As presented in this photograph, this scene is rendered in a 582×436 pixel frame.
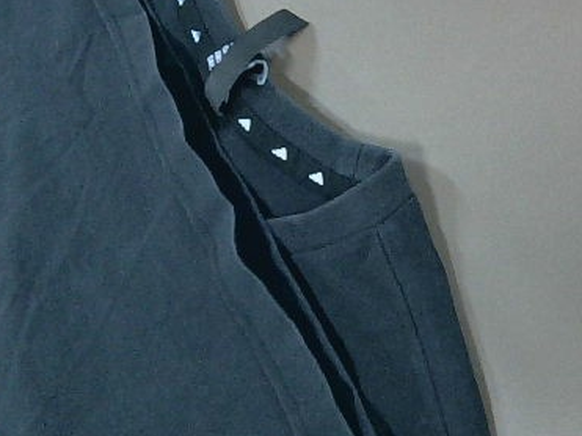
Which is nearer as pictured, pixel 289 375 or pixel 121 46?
pixel 289 375

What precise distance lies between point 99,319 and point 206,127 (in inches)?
3.65

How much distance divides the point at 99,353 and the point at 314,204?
0.112m

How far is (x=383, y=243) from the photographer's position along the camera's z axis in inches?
10.06

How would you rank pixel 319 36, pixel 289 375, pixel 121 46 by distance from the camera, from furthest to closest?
pixel 121 46 → pixel 319 36 → pixel 289 375

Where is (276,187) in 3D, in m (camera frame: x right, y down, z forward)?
(-0.006, -0.012, 0.286)

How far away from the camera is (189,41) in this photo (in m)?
0.323

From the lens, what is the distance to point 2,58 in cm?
36.4

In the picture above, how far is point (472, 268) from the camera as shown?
25.2cm

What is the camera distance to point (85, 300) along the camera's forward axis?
0.312m

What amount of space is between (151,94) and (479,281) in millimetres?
158

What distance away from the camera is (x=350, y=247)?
0.261m

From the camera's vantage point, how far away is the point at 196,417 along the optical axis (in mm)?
280

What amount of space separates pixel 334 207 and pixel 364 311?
3.8 cm

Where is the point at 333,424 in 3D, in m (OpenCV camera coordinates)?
(0.014, 0.070, 0.250)

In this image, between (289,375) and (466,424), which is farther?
(289,375)

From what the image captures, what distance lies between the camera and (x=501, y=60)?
25.9 centimetres

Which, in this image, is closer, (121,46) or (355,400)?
(355,400)

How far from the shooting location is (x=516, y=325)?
0.793 ft

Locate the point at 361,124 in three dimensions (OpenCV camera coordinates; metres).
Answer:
(0.027, -0.036, 0.281)

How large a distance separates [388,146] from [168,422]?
136 millimetres

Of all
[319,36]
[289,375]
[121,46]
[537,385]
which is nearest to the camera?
[537,385]

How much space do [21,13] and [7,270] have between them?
132 millimetres
